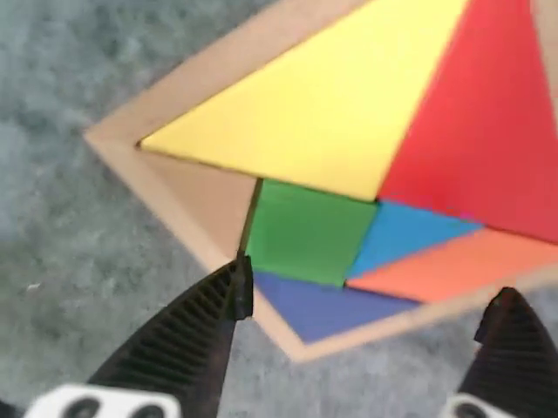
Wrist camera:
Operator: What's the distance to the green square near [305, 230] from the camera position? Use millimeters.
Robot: 126 mm
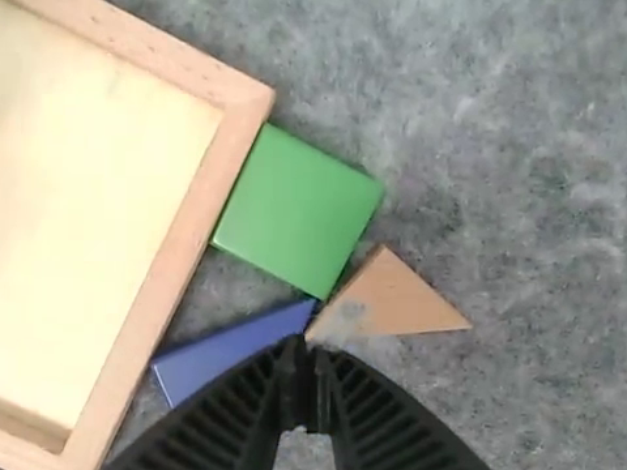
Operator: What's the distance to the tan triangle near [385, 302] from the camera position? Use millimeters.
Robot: 164 mm
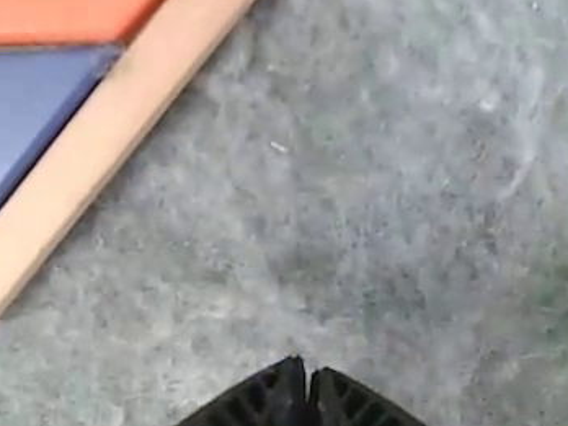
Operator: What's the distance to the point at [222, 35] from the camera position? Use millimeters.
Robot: 133 mm
